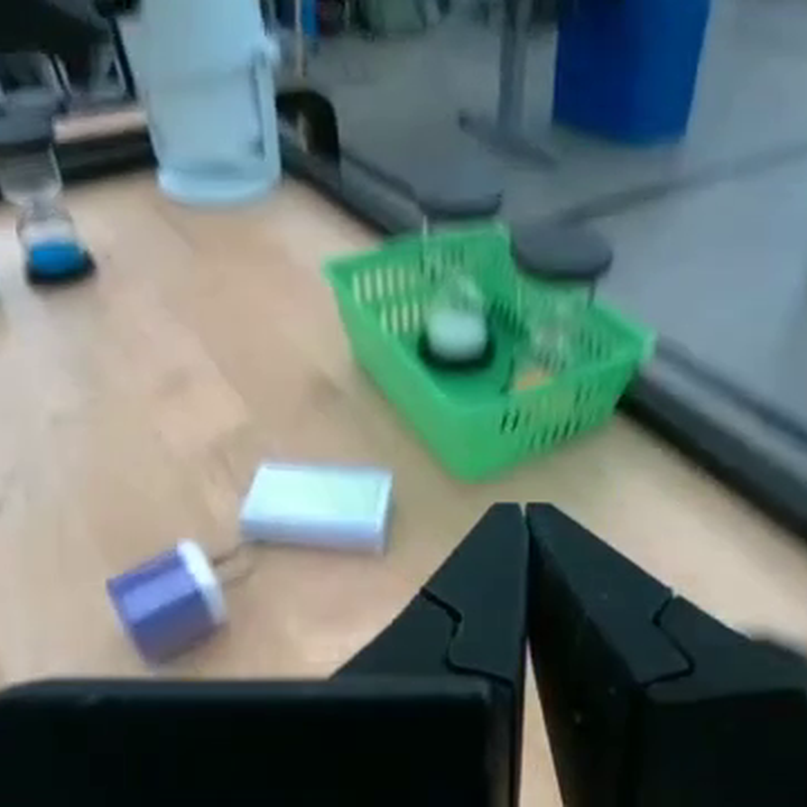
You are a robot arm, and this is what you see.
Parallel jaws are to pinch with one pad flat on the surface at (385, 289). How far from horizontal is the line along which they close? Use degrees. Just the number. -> 12
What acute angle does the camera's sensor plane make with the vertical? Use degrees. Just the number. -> 39
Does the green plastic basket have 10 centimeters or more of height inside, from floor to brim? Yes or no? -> No.
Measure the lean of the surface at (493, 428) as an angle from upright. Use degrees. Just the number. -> 10
